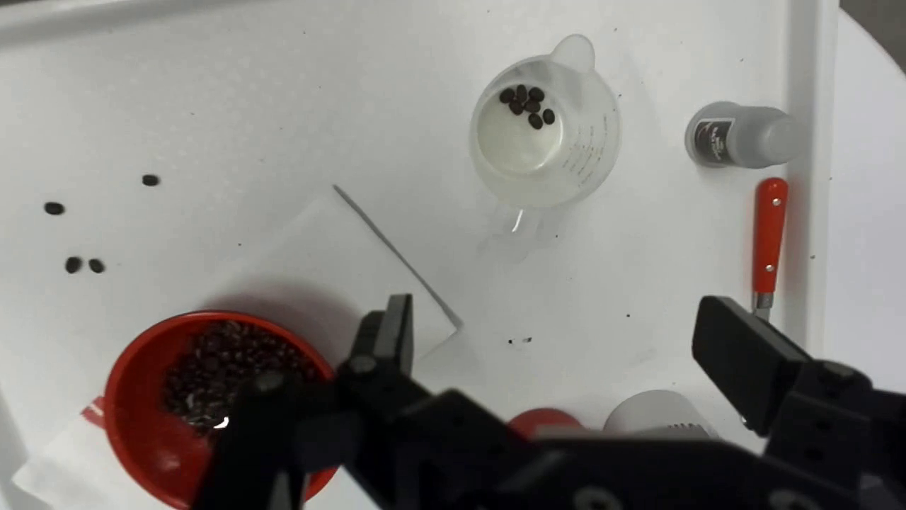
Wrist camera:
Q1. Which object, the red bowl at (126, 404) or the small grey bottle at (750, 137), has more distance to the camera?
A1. The red bowl.

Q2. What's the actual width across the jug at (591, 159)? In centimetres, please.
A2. 10.3 cm.

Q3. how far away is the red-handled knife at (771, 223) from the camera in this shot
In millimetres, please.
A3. 373 mm.

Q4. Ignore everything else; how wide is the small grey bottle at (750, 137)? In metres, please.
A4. 0.040 m.

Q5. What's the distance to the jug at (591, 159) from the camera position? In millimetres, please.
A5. 353 mm.

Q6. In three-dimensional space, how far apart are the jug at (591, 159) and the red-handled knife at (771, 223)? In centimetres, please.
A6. 14.2 cm.

